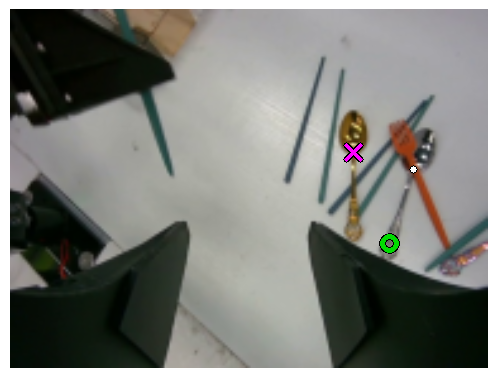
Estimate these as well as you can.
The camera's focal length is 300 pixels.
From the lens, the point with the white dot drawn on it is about 35.1 centimeters away.
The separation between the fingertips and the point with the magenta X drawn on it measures 27.1 centimeters.
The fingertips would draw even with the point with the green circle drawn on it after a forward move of 9.9 centimeters.
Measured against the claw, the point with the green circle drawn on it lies right.
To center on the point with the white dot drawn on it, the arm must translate right.
